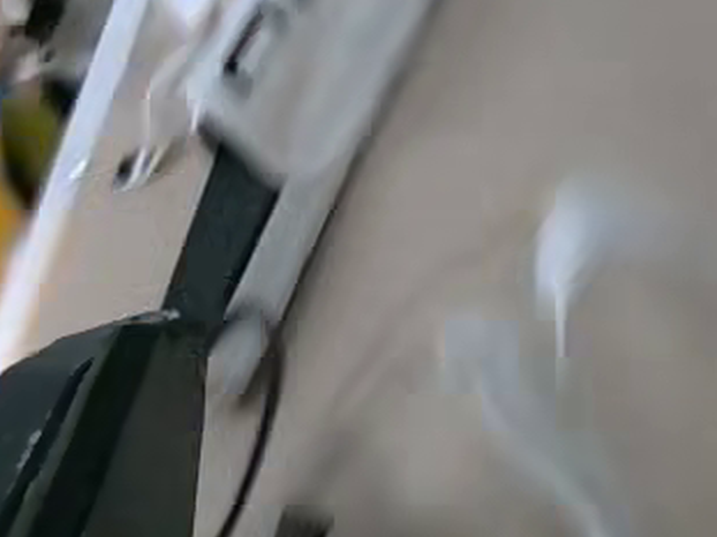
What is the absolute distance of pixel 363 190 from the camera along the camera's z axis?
380mm

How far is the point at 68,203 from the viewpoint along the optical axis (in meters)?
0.753

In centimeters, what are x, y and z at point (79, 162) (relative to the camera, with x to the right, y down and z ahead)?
(-22.9, -8.8, 75.6)

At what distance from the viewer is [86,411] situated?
71 mm

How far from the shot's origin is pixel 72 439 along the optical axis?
68mm

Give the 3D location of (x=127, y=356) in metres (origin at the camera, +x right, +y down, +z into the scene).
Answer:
(-0.020, 0.008, 0.080)

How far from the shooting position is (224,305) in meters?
0.372

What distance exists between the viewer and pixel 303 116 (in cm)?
35.2

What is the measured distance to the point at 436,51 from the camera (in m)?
0.367

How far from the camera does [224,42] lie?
1.152 ft

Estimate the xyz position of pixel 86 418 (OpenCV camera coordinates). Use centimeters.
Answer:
(-2.1, 1.1, 7.0)

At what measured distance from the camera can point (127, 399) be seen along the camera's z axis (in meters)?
0.076
